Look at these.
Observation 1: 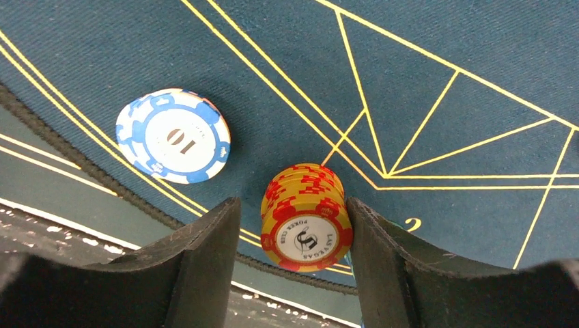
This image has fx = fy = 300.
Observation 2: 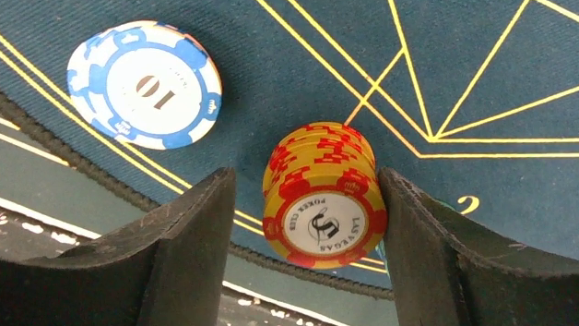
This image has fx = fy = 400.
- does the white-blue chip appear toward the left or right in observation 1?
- left
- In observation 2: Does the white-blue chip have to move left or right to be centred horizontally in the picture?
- right
